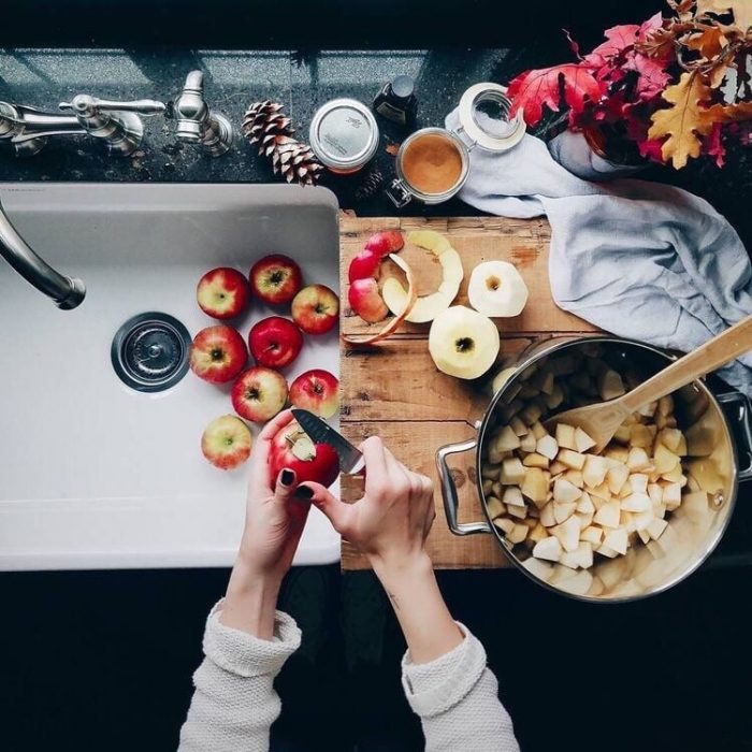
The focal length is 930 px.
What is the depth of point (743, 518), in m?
1.071
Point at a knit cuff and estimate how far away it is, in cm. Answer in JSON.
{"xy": [249, 646], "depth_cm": 89.8}
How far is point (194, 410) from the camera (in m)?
1.133
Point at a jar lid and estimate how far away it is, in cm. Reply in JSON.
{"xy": [344, 134], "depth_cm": 97.9}
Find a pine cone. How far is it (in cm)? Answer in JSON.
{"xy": [280, 143], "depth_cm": 98.4}
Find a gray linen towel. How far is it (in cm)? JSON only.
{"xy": [624, 249], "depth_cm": 97.8}
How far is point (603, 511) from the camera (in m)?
0.951
